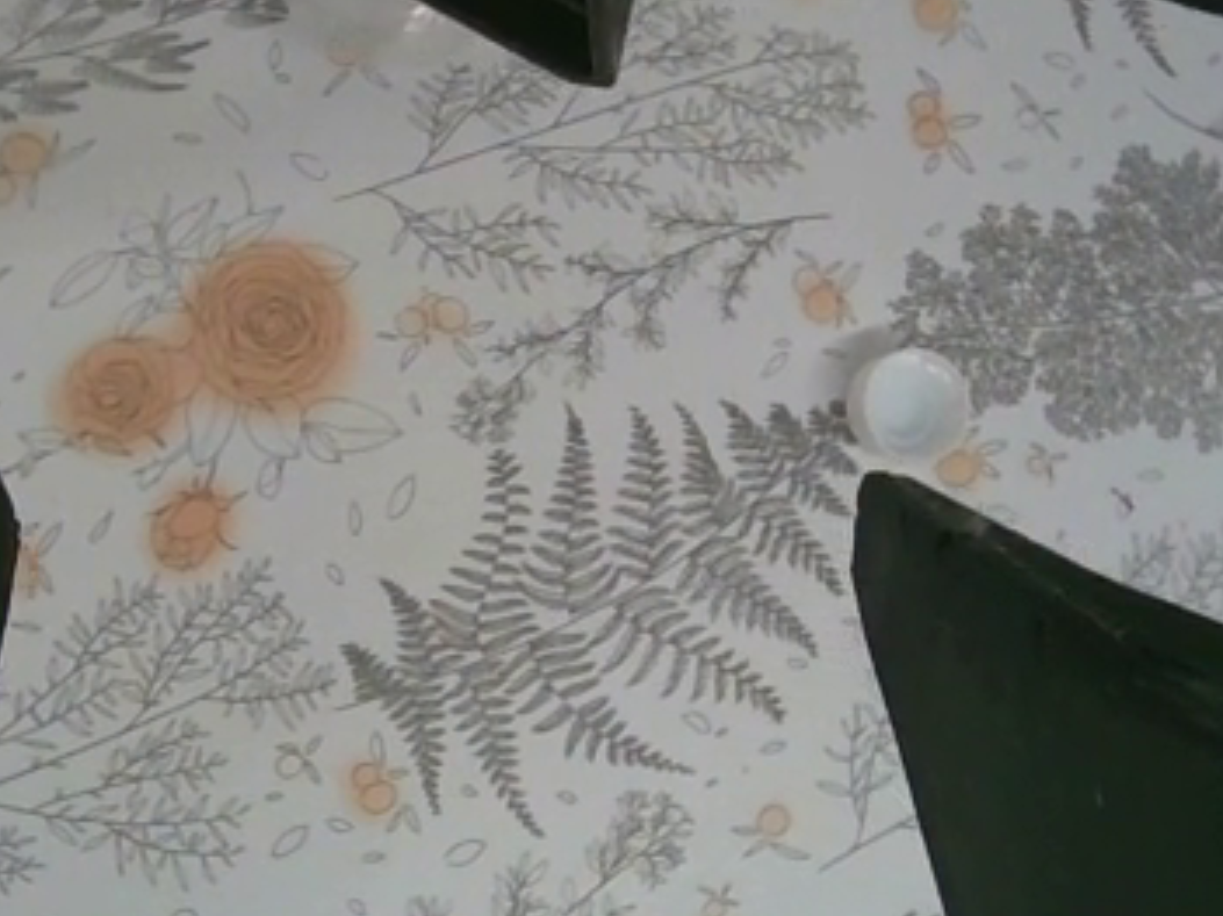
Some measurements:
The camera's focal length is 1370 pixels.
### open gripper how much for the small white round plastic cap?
Best guess: 0.034 m.

